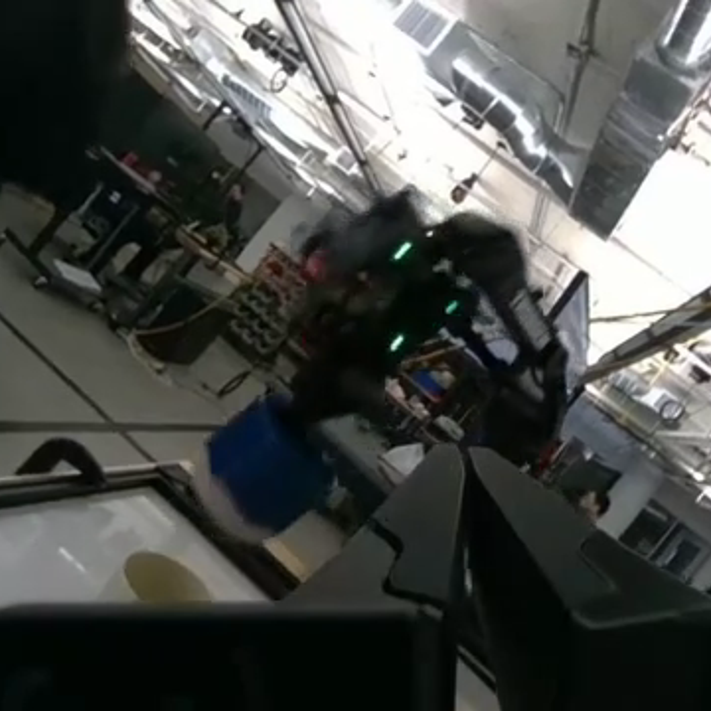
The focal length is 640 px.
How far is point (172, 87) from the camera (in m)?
4.935
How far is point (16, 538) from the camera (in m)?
0.561
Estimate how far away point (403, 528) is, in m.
0.073
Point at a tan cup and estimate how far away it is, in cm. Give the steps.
Location: (153, 579)
Edge pixels: (116, 576), (201, 579)
Apparent span = sqrt((201 - 116)^2 + (579 - 576)^2) = 85 px
True span: about 6.0 cm
Depth = focal length * true span / apparent span = 640 * 6.0 / 85 = 45.2 cm
